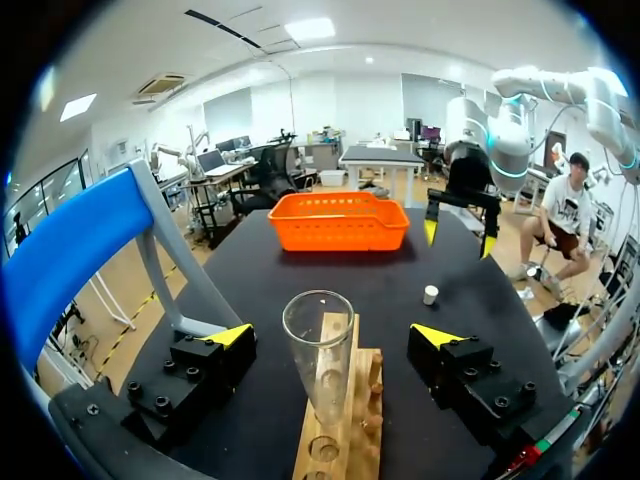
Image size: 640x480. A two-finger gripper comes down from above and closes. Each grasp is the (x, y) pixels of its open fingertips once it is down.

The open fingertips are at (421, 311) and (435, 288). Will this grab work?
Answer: Yes

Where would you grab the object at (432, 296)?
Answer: [[417, 295], [440, 303]]

